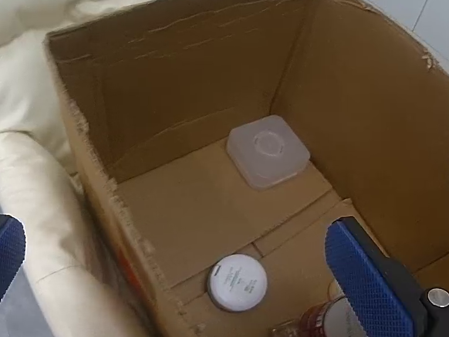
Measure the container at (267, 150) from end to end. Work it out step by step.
Actual size ≈ 8.1 cm
Opposite edges: (249, 122), (285, 180)
Size in the image = √((285 - 249)² + (180 - 122)²) = 68 px
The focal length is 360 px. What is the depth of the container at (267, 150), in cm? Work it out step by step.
Depth = focal length · actual size / size in the image = 360 · 8.1 / 68 = 42.9 cm
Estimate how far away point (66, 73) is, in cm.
24.9
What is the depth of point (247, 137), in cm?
41.5
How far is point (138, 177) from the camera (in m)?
0.401
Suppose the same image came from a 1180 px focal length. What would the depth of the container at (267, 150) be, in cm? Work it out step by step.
Depth = focal length · actual size / size in the image = 1180 · 8.1 / 68 = 140.6 cm
